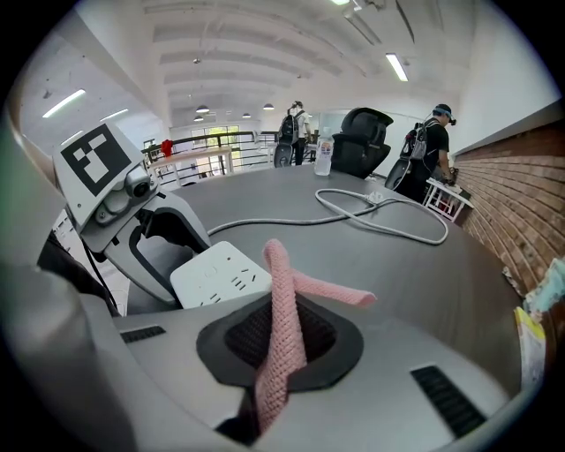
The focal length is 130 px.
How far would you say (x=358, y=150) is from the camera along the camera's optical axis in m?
0.625

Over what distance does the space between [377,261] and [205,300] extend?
0.232m

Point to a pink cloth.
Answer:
(284, 309)

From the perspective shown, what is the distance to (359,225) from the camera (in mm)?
257

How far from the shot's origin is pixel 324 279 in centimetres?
15.8

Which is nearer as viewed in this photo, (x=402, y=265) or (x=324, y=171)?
(x=402, y=265)

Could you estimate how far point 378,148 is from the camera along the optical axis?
601 mm

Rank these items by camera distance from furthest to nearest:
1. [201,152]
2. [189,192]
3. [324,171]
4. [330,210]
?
[201,152], [324,171], [189,192], [330,210]

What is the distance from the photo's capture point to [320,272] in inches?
6.55

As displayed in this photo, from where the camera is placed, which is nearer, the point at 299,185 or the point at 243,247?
the point at 243,247

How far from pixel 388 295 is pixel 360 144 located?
0.754 m

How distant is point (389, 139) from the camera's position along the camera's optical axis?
3285 millimetres

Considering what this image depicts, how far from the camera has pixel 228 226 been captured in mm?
235

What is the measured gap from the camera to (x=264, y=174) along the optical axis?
1.739 feet

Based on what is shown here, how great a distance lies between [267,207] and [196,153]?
6.255 ft

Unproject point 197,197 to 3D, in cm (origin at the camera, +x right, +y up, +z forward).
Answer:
(-25.3, 7.8, 34.4)

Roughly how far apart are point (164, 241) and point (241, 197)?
0.690ft

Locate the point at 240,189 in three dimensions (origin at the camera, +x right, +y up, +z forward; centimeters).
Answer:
(-13.4, 10.7, 39.1)
